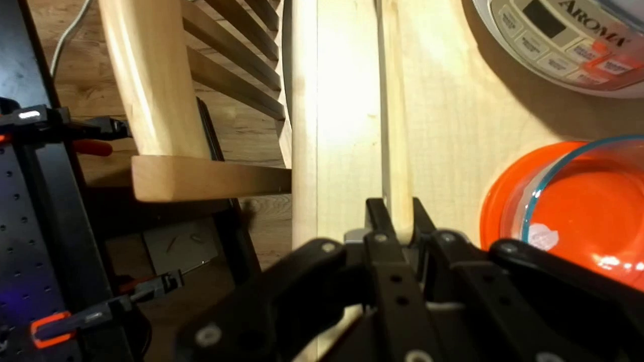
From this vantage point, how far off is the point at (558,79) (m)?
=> Roughly 0.298 m.
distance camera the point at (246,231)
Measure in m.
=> Roughly 1.156 m.
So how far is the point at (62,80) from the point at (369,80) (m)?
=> Roughly 1.403 m.
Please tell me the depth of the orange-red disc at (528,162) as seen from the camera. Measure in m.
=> Roughly 0.337 m.
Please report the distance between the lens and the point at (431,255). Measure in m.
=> Roughly 0.126 m.
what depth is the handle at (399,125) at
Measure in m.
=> Roughly 0.166 m.
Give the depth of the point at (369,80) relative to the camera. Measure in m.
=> Roughly 0.355 m.
